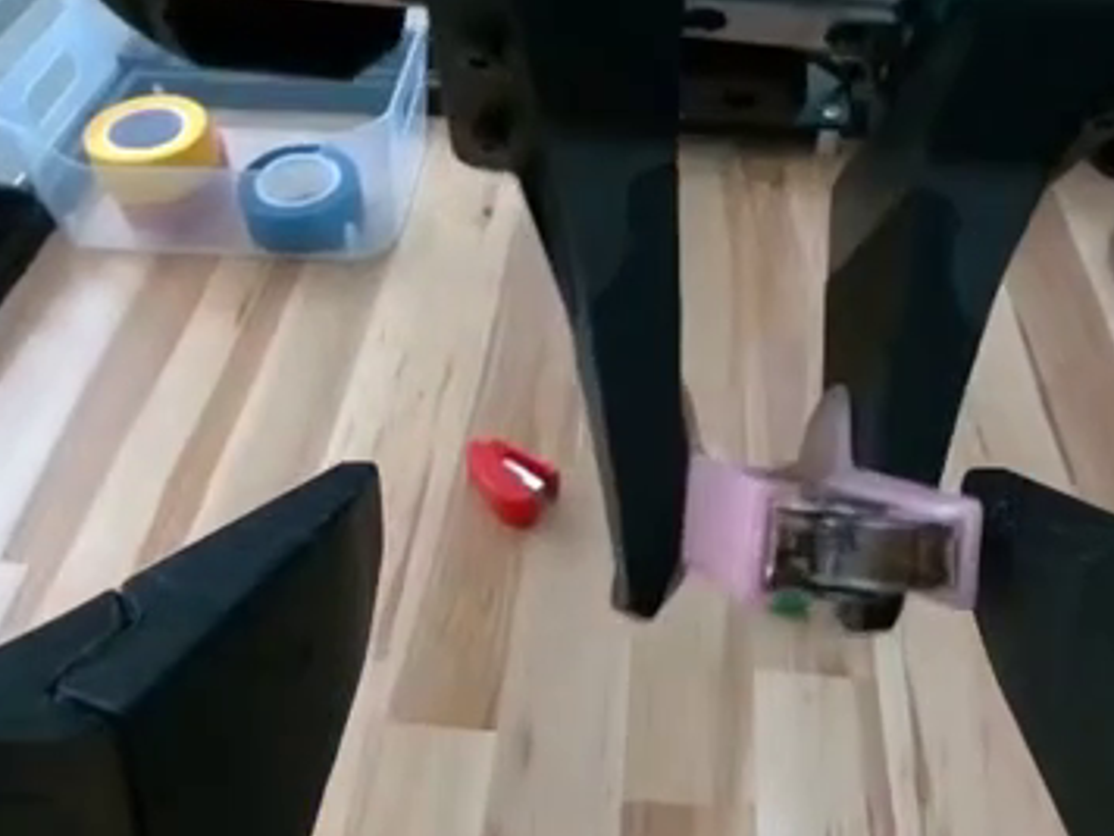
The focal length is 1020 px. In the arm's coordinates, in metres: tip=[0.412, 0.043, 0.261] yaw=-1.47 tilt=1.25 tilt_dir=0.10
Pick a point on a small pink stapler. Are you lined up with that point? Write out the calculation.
Small pink stapler: pixel (833, 540)
Spot straight below the gripper: (679, 533)
Gap right in the picture ~ 0.013 m
Gap up in the picture ~ -0.009 m
Picture right, in the arm's axes = (cos(yaw), sin(yaw)) = (cos(-1.47), sin(-1.47)) = (0.101, -0.995)
Picture up, in the arm's axes = (-sin(yaw), cos(yaw)) = (0.995, 0.101)
Move = gap right * picture right + gap up * picture up = 0.013 * (0.101, -0.995) + (-0.009) * (0.995, 0.101) = (-0.008, -0.014) m
Target = tip + move = (0.412, 0.043) + (-0.008, -0.014) = (0.404, 0.029) m
Distance to move = sqrt((-0.008)**2 + (-0.014)**2) = 0.016 m
Lined up (within 0.02 m)? 0.016 < 0.02, so yes
